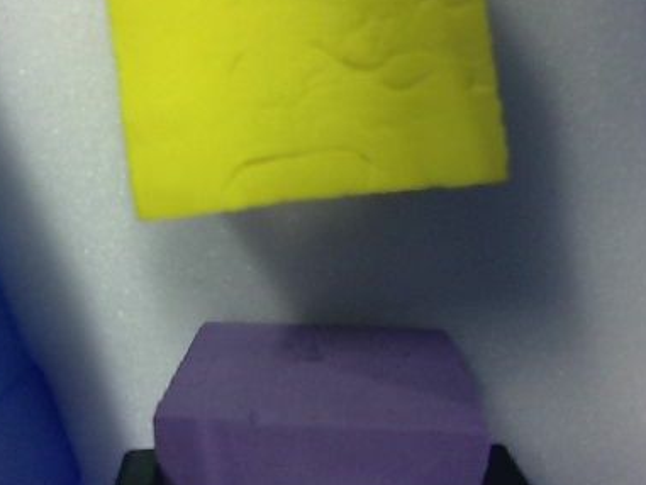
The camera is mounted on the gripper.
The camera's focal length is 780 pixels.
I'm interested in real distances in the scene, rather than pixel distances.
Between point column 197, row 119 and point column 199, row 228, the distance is 7.2 cm.
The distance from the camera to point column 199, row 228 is 19.5 cm.
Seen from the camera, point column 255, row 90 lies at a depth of 12.5 cm.
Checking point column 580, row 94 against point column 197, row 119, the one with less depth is point column 197, row 119.
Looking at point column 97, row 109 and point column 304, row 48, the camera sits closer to point column 304, row 48.
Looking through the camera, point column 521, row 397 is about 20.2 cm away.
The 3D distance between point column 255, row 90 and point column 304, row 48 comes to 1.0 cm.
